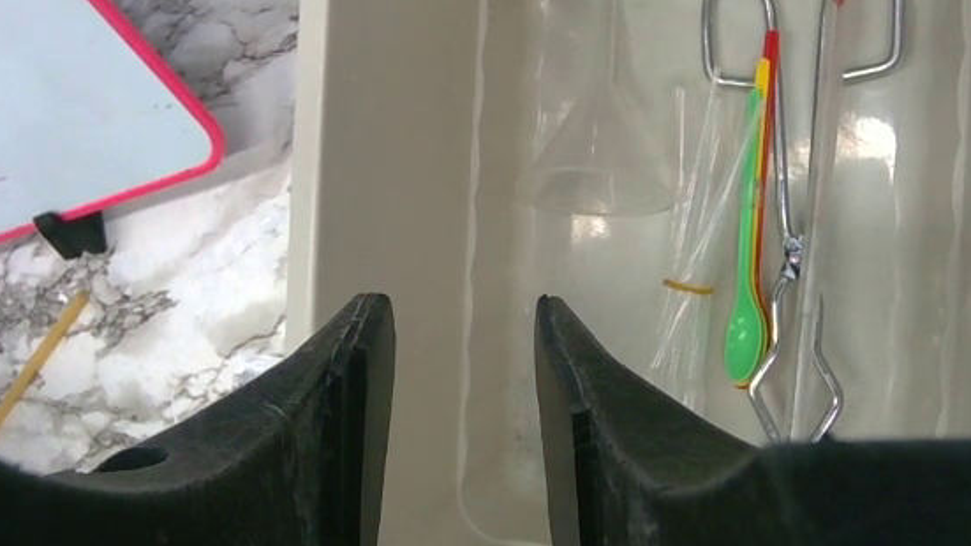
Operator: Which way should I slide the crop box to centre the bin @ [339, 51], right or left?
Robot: left
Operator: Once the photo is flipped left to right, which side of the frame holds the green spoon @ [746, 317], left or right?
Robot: left
